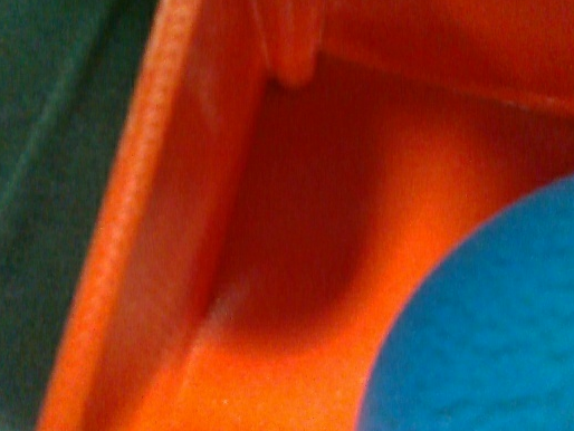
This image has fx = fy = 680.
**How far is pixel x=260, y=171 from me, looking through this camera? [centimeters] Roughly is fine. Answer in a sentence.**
Pixel x=260, y=171 is at a depth of 14 cm.

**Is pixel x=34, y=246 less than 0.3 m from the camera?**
yes

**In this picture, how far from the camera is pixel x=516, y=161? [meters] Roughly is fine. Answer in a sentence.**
The z-distance from the camera to pixel x=516, y=161 is 0.14 m.

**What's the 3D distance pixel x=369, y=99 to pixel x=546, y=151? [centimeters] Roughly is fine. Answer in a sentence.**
Going straight from pixel x=369, y=99 to pixel x=546, y=151 covers 4 cm.

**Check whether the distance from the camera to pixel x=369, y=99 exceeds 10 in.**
no

